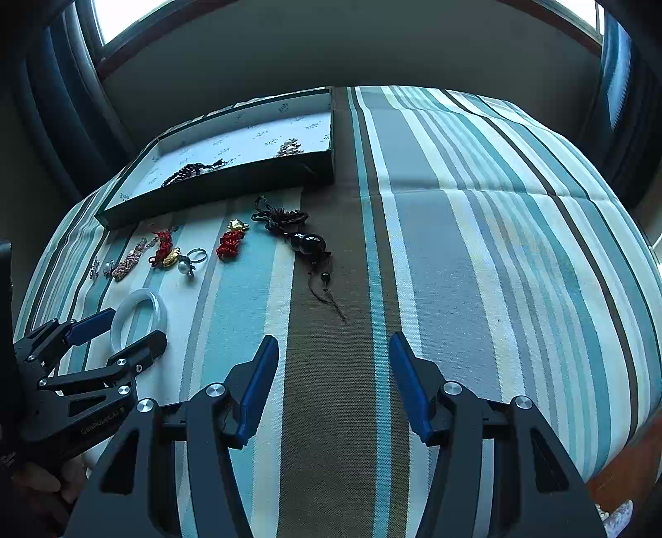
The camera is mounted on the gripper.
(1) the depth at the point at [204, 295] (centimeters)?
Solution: about 17.3 centimeters
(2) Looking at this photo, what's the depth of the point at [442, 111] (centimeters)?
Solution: about 30.7 centimeters
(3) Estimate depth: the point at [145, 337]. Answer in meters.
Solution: about 0.134 meters
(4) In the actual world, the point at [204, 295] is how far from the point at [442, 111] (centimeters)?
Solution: about 40.7 centimeters
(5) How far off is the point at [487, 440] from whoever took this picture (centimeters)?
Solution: about 9.9 centimeters
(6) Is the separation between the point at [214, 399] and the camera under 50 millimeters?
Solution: no
